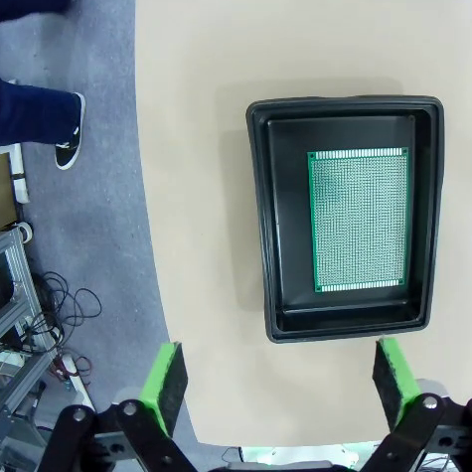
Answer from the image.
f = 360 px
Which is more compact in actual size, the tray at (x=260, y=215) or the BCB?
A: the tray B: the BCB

B

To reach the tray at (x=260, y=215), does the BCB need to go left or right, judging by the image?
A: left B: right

A

